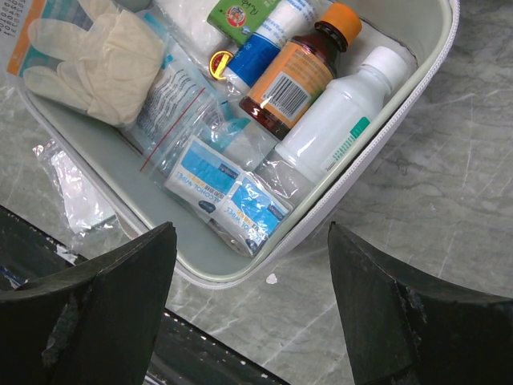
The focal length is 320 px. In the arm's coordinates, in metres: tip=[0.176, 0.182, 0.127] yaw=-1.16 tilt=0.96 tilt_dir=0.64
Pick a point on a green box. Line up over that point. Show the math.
Green box: at (237, 18)
Where the gripper would land: (275, 225)
Error right in the picture ≈ -0.041 m
Error up in the picture ≈ 0.156 m
Picture right, in the arm's axes = (cos(yaw), sin(yaw)) = (cos(-1.16), sin(-1.16)) = (0.399, -0.917)
Picture up, in the arm's axes = (-sin(yaw), cos(yaw)) = (0.917, 0.399)
Move = error right * picture right + error up * picture up = -0.041 * (0.399, -0.917) + 0.156 * (0.917, 0.399) = (0.127, 0.100) m
New position = tip + move = (0.176, 0.182) + (0.127, 0.100) = (0.303, 0.282) m
Distance to move = sqrt(0.127^2 + 0.100^2) = 0.162 m
Lined up to begin with (within 0.02 m)? 0.162 >= 0.02, so no
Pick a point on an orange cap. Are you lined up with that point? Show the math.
Orange cap: at (339, 15)
Where the gripper would land: (275, 225)
Error right in the picture ≈ 0.036 m
Error up in the picture ≈ 0.143 m
Picture right, in the arm's axes = (cos(yaw), sin(yaw)) = (cos(-1.16), sin(-1.16)) = (0.399, -0.917)
Picture up, in the arm's axes = (-sin(yaw), cos(yaw)) = (0.917, 0.399)
Move = error right * picture right + error up * picture up = 0.036 * (0.399, -0.917) + 0.143 * (0.917, 0.399) = (0.145, 0.024) m
New position = tip + move = (0.176, 0.182) + (0.145, 0.024) = (0.321, 0.206) m
Distance to move = sqrt(0.145^2 + 0.024^2) = 0.147 m
Lined up (within 0.02 m)? 0.147 >= 0.02, so no
